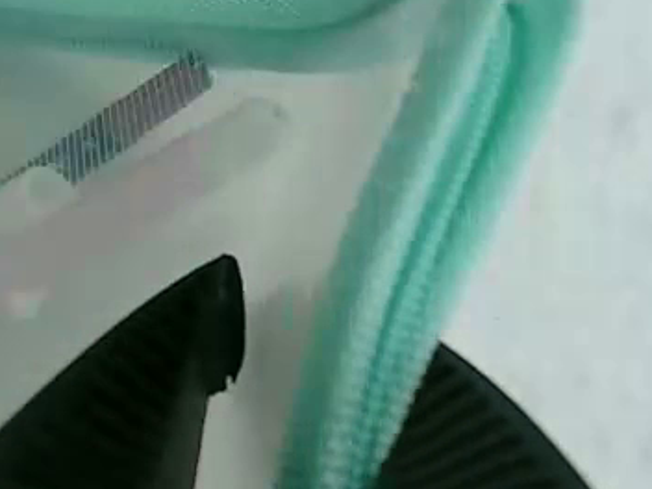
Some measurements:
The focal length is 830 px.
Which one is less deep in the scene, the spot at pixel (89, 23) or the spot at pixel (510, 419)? The spot at pixel (510, 419)
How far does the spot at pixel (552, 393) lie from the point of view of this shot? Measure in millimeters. 275 mm
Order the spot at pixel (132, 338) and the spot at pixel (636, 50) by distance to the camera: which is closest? The spot at pixel (132, 338)
